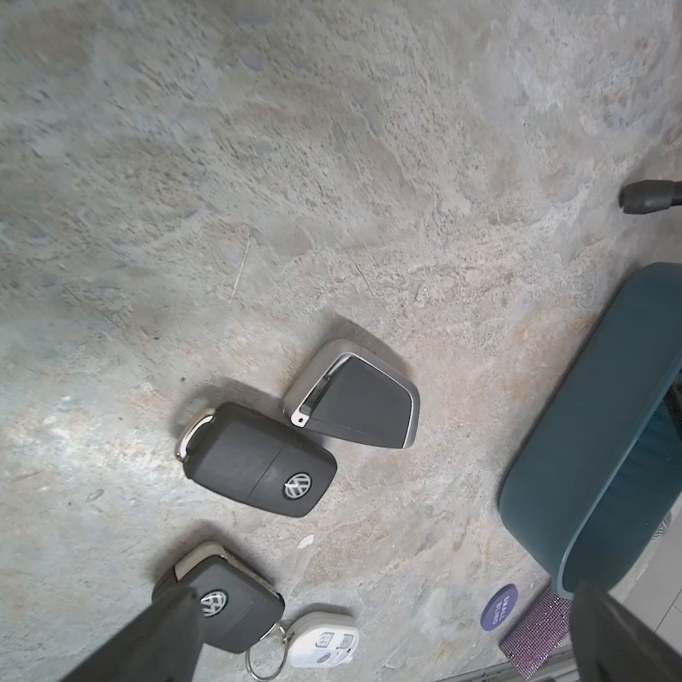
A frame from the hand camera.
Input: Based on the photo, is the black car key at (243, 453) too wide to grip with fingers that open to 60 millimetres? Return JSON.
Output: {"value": false}
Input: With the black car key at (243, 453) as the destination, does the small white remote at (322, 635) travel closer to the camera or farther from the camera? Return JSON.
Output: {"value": "closer"}
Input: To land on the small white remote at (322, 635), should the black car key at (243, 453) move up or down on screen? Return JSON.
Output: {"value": "down"}
